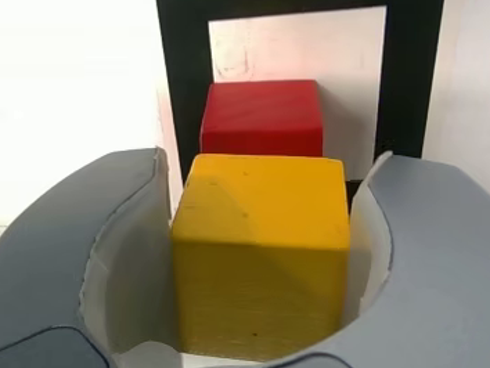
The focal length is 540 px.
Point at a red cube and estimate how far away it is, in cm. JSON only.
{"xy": [251, 116], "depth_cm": 18.4}
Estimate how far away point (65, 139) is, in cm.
23.4
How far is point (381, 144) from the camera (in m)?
0.21
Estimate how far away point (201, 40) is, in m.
0.20
